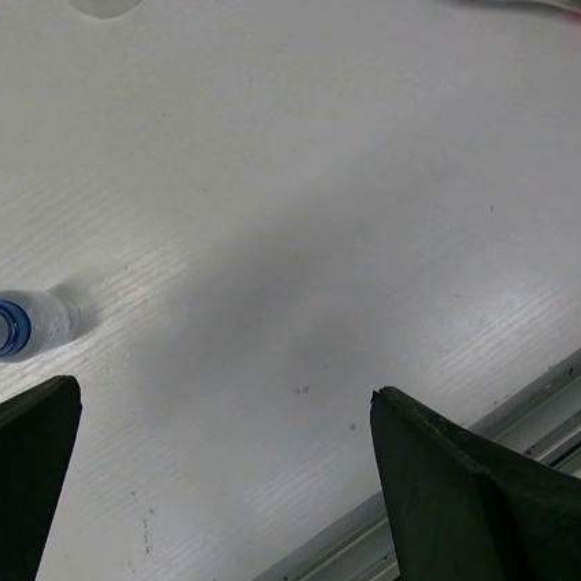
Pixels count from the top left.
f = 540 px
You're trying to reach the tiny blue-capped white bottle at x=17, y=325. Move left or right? Left
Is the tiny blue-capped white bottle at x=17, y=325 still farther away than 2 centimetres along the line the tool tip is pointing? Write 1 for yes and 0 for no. 1
